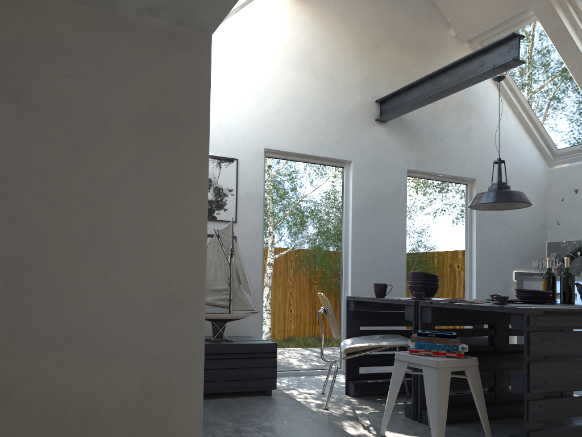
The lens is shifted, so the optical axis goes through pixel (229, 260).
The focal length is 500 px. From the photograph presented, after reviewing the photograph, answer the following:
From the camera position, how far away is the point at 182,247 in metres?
2.43

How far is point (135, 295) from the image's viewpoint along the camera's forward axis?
234 cm

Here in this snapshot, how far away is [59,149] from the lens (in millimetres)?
2231

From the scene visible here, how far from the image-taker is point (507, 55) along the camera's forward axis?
149 inches

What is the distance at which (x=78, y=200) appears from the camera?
225 cm

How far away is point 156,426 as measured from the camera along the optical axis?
236cm

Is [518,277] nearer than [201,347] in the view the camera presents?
No

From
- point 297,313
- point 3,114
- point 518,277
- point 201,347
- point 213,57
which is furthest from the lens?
point 518,277

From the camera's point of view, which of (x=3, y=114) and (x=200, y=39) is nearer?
(x=3, y=114)

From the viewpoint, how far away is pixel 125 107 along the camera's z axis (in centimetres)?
235

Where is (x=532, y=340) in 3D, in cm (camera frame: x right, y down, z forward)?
(156, 41, 257)

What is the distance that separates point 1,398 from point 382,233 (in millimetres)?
4022

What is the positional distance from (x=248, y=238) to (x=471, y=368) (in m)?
2.27

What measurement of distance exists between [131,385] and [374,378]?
2.46 meters

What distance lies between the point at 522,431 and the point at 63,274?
2.90 meters

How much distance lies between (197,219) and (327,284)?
2764 mm

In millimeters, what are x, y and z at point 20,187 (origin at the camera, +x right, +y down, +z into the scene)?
(-908, -320, 2164)

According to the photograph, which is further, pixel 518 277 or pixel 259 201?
pixel 518 277

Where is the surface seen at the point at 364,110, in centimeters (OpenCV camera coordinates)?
(139, -153, 506)

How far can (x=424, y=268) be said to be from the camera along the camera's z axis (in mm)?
5399

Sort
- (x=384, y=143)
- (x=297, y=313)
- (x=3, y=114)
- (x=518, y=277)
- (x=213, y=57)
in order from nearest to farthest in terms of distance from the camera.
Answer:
(x=3, y=114) < (x=213, y=57) < (x=297, y=313) < (x=384, y=143) < (x=518, y=277)

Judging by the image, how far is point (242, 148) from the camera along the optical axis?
179 inches

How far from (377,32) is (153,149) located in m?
3.83
